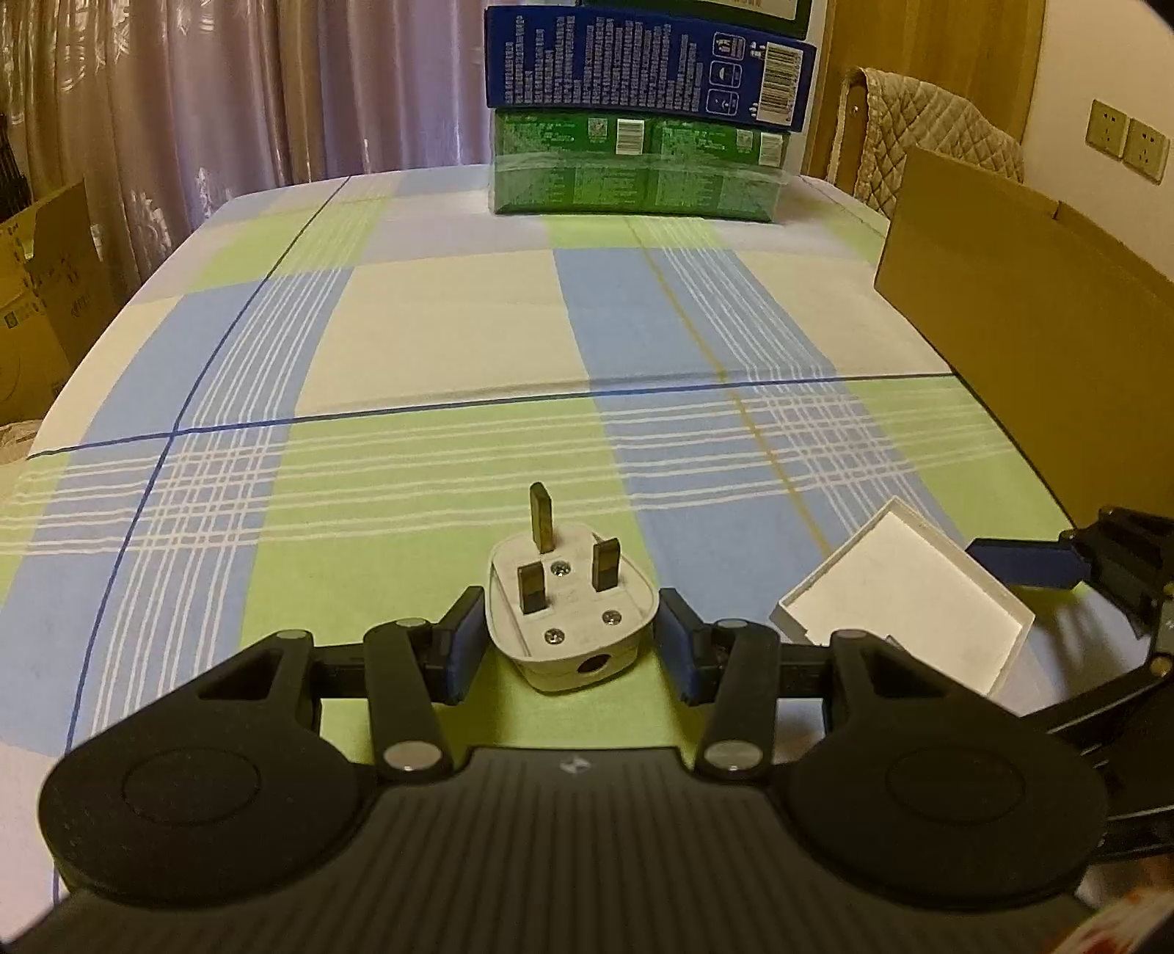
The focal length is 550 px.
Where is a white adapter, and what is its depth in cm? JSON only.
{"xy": [569, 604], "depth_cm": 14.5}
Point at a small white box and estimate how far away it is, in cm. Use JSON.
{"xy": [902, 581], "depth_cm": 18.5}
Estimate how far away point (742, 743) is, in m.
0.064
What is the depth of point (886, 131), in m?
0.542
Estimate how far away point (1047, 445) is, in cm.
22.5
